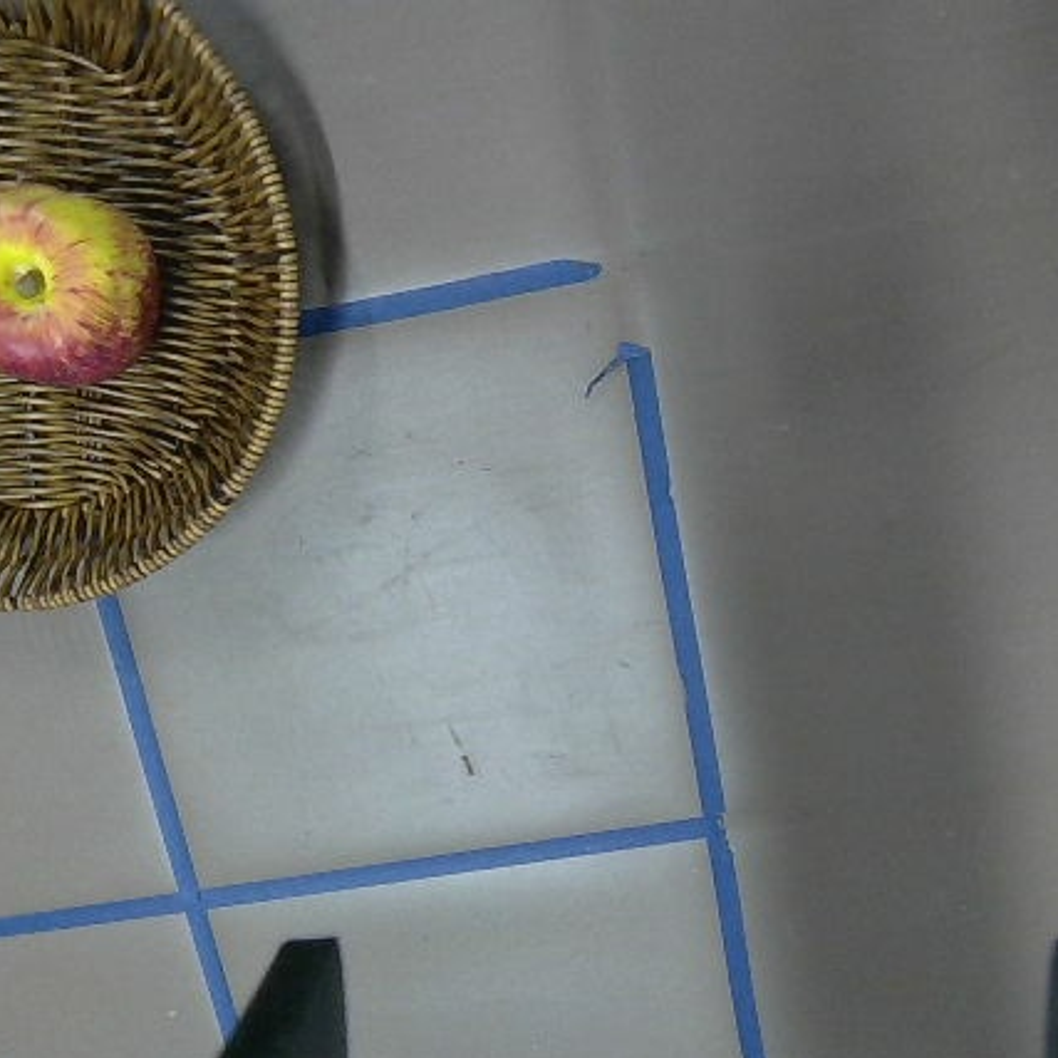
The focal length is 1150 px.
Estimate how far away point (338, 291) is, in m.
0.44
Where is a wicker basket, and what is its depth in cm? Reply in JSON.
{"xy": [1, 494], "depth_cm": 46.3}
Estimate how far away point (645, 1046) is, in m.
0.51
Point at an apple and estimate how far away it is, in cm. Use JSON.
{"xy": [50, 286], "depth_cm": 38.1}
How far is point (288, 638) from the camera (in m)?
0.48
